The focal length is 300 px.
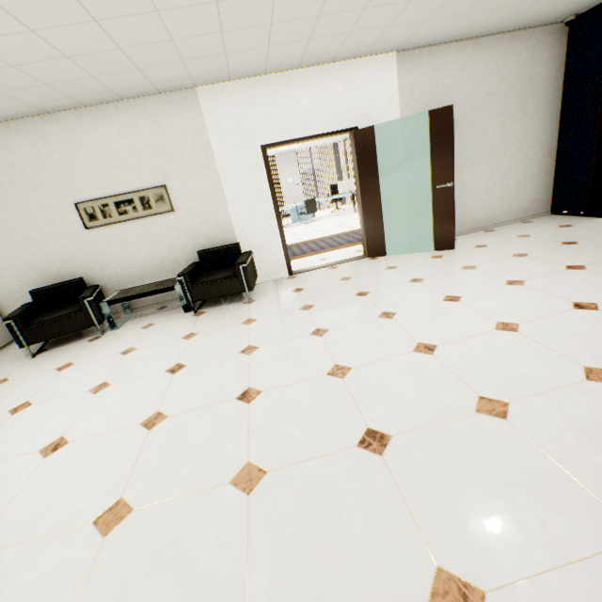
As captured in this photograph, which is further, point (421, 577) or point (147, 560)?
point (147, 560)

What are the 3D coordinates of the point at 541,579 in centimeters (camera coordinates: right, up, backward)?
(86, -100, -108)

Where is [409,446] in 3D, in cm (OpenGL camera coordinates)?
(61, -81, -168)

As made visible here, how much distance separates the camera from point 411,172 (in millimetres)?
5137

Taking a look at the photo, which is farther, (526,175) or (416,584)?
(526,175)

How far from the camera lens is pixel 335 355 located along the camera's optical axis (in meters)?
2.70

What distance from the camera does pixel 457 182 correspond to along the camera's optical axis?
5316mm

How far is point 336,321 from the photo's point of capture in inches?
131

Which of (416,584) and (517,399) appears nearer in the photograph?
(416,584)

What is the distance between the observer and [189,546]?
1418mm

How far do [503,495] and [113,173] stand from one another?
18.2 ft

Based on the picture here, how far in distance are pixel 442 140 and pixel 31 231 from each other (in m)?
6.25

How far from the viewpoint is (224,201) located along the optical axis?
15.8 feet

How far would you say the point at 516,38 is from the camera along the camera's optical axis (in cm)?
471

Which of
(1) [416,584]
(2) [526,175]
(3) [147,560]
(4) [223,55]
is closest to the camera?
(1) [416,584]

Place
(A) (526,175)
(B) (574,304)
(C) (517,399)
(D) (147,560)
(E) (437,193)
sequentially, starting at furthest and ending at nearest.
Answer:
(A) (526,175) > (E) (437,193) > (B) (574,304) > (C) (517,399) > (D) (147,560)

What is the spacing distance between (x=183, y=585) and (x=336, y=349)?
188cm

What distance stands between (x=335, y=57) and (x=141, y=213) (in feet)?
12.0

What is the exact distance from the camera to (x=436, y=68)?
4676 millimetres

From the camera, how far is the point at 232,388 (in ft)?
8.27

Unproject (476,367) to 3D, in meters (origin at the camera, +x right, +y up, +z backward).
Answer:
(1.27, -0.48, -2.18)

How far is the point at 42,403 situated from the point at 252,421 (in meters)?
2.30

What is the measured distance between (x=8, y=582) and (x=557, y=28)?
852 centimetres
